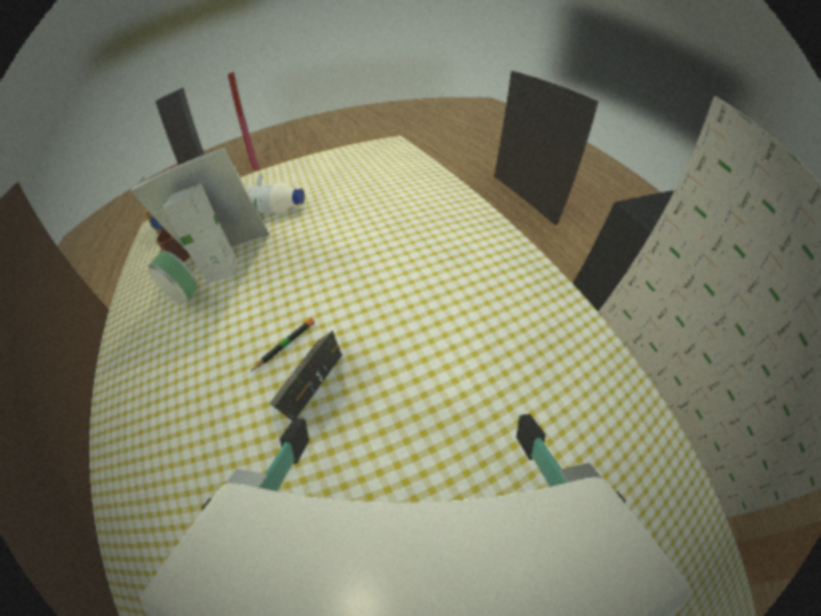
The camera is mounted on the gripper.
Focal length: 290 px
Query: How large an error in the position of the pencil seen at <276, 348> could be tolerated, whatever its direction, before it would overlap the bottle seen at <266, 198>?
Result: approximately 24.3 centimeters
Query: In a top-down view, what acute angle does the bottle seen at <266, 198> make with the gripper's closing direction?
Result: approximately 4°
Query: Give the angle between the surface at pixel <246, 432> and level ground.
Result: approximately 0°
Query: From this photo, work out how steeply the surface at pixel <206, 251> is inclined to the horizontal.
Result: approximately 90°
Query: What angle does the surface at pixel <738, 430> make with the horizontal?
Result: approximately 90°
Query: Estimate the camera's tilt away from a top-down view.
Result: approximately 37°
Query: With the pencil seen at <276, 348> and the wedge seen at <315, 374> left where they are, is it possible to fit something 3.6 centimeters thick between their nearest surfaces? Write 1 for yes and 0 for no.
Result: 0
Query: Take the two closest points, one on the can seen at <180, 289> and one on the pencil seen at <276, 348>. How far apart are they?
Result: approximately 16.6 centimeters
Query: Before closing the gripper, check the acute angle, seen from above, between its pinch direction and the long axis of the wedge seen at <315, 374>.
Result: approximately 61°
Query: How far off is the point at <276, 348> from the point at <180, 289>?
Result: approximately 18.0 centimeters
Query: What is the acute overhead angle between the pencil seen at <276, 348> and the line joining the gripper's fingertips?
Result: approximately 47°
